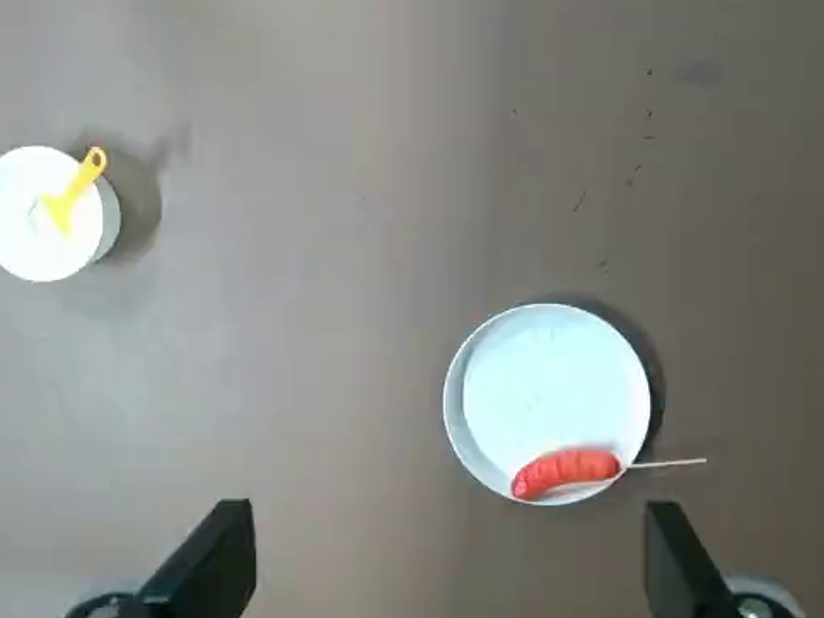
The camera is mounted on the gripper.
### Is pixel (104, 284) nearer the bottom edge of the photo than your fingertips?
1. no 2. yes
1. no

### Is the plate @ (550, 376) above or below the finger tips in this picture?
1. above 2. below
1. above

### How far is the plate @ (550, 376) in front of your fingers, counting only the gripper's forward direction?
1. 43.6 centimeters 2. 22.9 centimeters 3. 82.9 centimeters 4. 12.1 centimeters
1. 43.6 centimeters

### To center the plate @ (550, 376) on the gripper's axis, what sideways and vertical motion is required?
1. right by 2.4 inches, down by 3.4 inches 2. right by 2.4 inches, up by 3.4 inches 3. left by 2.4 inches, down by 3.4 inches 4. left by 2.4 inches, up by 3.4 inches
1. right by 2.4 inches, down by 3.4 inches

